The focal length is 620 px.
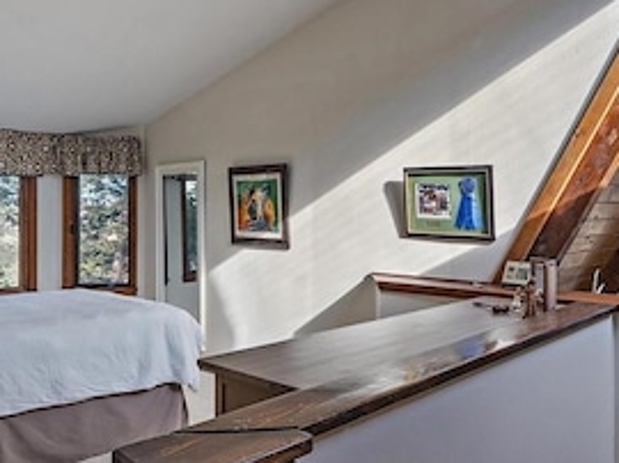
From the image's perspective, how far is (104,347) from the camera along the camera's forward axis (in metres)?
3.56

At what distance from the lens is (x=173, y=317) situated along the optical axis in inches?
152

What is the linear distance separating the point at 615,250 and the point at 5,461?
3.54 metres

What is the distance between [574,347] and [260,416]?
1.43m

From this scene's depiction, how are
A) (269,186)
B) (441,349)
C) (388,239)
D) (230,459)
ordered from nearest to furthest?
(230,459) < (441,349) < (388,239) < (269,186)

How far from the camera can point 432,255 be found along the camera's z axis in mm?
3350

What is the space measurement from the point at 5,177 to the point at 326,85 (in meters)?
3.13

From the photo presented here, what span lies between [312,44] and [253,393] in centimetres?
294

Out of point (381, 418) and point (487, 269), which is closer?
point (381, 418)

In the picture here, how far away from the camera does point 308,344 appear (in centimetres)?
198

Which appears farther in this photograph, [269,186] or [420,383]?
[269,186]

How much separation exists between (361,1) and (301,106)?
2.60 feet

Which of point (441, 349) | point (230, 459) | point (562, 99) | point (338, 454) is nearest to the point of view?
point (230, 459)

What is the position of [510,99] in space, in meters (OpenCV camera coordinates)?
(1.01, -0.65, 2.94)

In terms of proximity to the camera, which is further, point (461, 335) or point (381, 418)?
point (461, 335)

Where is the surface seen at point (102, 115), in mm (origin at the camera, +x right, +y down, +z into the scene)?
(-1618, -956, 5583)

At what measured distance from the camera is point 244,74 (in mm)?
4718

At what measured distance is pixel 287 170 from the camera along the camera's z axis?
4270 millimetres

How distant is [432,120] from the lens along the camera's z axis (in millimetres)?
3315

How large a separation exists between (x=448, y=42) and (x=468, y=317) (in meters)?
1.61

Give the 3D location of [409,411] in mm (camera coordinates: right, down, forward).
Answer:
(248, 425, 1443)

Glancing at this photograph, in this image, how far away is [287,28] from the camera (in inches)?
167

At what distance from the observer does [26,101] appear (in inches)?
201
